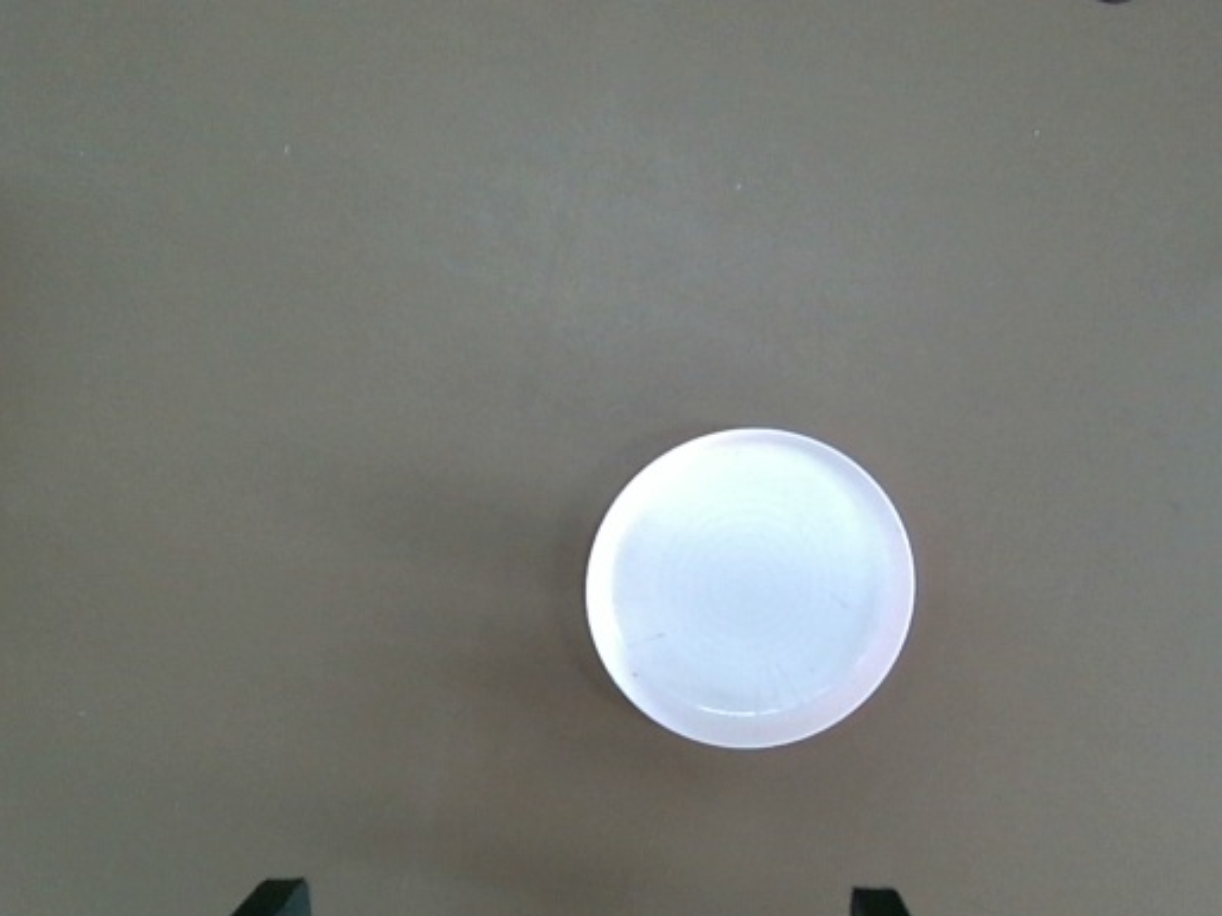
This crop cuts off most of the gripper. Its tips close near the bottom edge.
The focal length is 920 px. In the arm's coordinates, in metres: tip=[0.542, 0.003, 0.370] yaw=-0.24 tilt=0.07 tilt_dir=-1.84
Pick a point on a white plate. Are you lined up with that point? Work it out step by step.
White plate: pixel (750, 582)
Going straight down, the gripper lands at: (624, 558)
Gap right in the picture ≈ 0.073 m
Gap up in the picture ≈ -0.015 m
Picture right, in the arm's axes = (cos(yaw), sin(yaw)) = (cos(-0.24), sin(-0.24)) = (0.971, -0.238)
Picture up, in the arm's axes = (-sin(yaw), cos(yaw)) = (0.238, 0.971)
Move = gap right × picture right + gap up × picture up = 0.073 × (0.971, -0.238) + (-0.015) × (0.238, 0.971) = (0.067, -0.032) m
New position = tip + move = (0.542, 0.003) + (0.067, -0.032) = (0.609, -0.029) m
Length of the move = √(0.067² + (-0.032)²) = 0.074 m
Lined up (within 0.02 m)? 0.074 ≥ 0.02, so no
